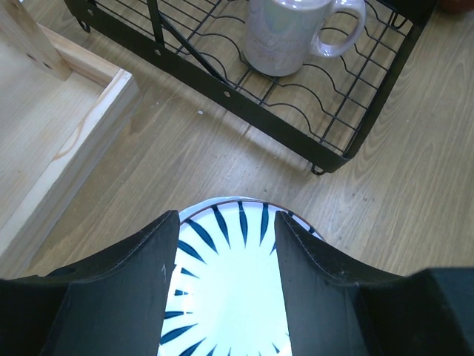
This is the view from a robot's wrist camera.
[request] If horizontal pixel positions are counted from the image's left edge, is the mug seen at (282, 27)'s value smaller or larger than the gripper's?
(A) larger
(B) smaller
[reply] A
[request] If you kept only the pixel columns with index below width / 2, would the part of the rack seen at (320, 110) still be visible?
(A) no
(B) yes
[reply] A
